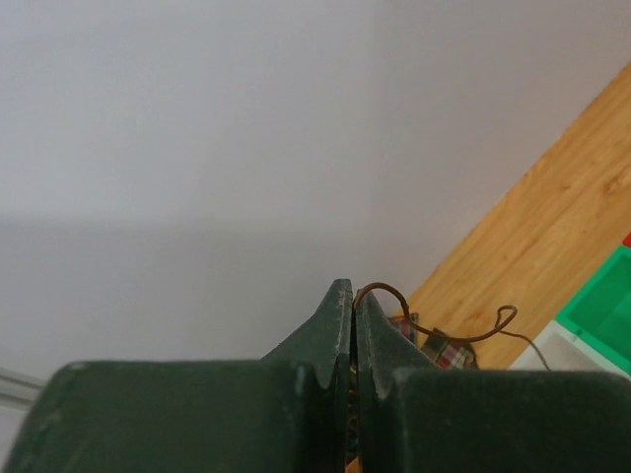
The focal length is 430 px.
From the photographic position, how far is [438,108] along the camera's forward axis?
628 millimetres

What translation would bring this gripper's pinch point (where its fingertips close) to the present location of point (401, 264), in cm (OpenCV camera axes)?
(14.0, 3.0, 59.4)

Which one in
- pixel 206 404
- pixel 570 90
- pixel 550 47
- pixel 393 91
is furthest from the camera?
pixel 570 90

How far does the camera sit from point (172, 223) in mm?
591

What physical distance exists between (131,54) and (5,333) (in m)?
0.40

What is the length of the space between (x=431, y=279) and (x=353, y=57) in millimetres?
409

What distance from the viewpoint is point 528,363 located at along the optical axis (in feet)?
1.61

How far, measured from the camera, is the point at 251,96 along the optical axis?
0.55m

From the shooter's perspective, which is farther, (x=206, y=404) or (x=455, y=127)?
(x=455, y=127)

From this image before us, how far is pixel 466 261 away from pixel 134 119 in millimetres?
550

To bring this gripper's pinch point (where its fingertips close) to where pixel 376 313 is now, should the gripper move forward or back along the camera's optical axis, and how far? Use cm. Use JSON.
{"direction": "back", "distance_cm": 3.8}

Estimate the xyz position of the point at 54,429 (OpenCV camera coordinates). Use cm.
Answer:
(-1.9, 1.4, 3.3)

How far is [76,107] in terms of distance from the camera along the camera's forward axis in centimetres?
49.8

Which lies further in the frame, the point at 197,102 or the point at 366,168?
the point at 366,168

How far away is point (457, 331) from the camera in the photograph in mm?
665

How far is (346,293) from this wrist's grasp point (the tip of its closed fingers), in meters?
0.02

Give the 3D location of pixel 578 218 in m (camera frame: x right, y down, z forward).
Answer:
(0.402, -0.028, 0.613)

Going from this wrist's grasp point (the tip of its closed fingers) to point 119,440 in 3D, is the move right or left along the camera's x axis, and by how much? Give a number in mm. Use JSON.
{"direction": "left", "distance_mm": 28}

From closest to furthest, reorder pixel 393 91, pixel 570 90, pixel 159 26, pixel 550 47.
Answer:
pixel 159 26
pixel 393 91
pixel 550 47
pixel 570 90

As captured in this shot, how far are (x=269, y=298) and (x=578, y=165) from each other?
55.0 cm

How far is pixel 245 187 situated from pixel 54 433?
1.889 feet

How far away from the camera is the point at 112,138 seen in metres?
0.52

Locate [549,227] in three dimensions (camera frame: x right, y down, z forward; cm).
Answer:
(37.2, -1.5, 64.2)

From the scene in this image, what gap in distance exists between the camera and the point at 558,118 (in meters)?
0.70

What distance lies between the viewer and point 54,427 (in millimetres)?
33

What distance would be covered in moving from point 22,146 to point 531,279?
2.243 feet

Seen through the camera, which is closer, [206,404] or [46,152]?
[206,404]
